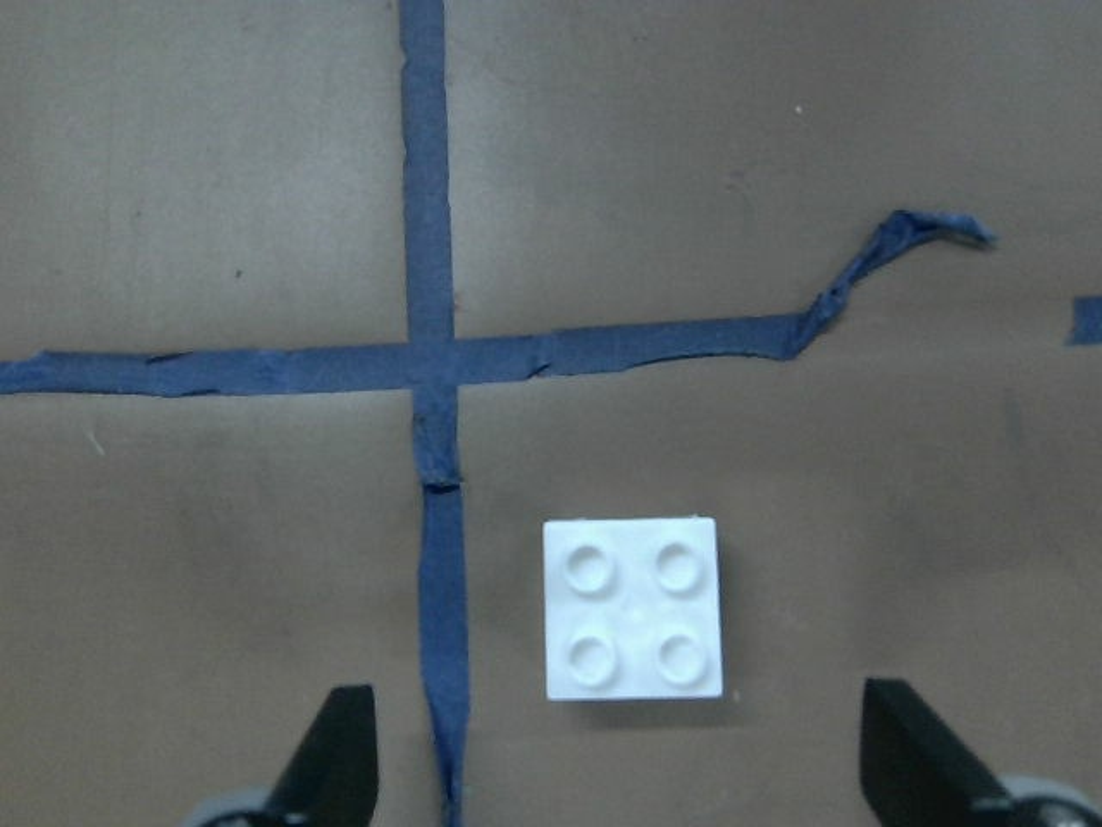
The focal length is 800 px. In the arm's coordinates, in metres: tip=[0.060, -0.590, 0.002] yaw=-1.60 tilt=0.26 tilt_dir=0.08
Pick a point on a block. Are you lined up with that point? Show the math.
Block: at (629, 584)
Going straight down, the gripper lands at: (614, 704)
Offset right in the image ≈ 0.003 m
Offset up in the image ≈ 0.025 m
Image right, in the arm's axes = (cos(yaw), sin(yaw)) = (cos(-1.60), sin(-1.60)) = (-0.029, -1.000)
Image up, in the arm's axes = (-sin(yaw), cos(yaw)) = (1.000, -0.029)
Move = offset right × image right + offset up × image up = 0.003 × (-0.029, -1.000) + 0.025 × (1.000, -0.029) = (0.025, -0.004) m
Goal = tip + move = (0.060, -0.590) + (0.025, -0.004) = (0.085, -0.594) m
Distance to move = √(0.025² + (-0.004)²) = 0.025 m
Lined up (within 0.02 m)? 0.025 ≥ 0.02, so no
